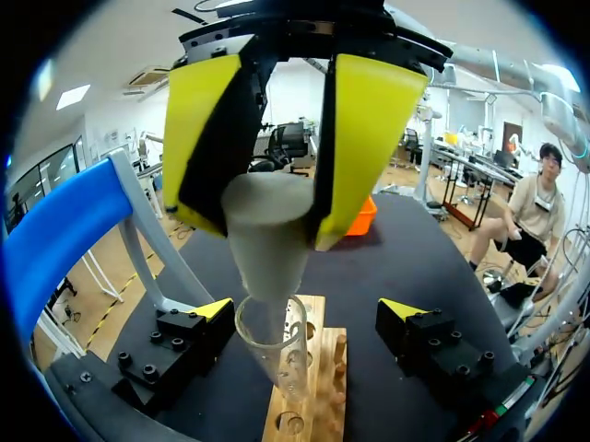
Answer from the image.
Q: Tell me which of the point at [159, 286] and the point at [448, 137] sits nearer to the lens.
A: Between the point at [448, 137] and the point at [159, 286], the nearer to the camera turns out to be the point at [159, 286].
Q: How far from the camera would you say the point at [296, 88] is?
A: The point at [296, 88] is at a depth of 3977 mm.
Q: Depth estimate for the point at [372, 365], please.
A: The point at [372, 365] appears at a camera distance of 195 mm.
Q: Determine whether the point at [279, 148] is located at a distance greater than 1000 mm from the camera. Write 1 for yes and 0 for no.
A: 1
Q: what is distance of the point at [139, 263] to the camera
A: The distance between the lens and the point at [139, 263] is 208 mm.
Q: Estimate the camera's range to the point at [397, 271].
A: In this image, the depth of the point at [397, 271] is roughly 336 mm.
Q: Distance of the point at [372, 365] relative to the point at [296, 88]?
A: distance from the point at [296, 88] to the point at [372, 365] is roughly 5317 mm
